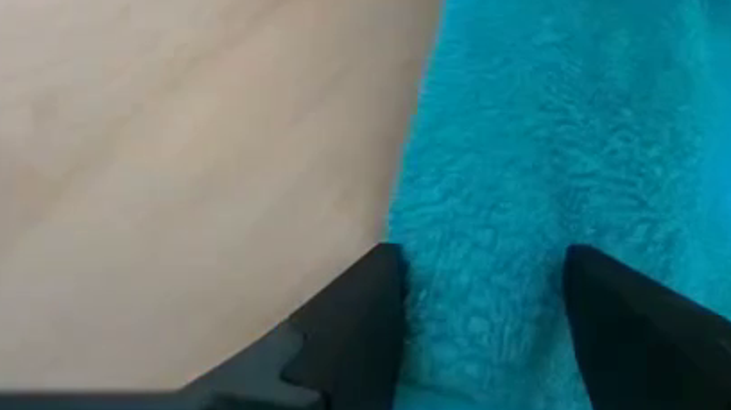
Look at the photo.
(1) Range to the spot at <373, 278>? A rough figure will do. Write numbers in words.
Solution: Ninety millimetres
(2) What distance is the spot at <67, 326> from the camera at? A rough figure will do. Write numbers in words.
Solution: One hundred six millimetres
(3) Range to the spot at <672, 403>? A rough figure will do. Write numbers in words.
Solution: Sixty-five millimetres
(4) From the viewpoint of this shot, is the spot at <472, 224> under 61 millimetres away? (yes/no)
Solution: No
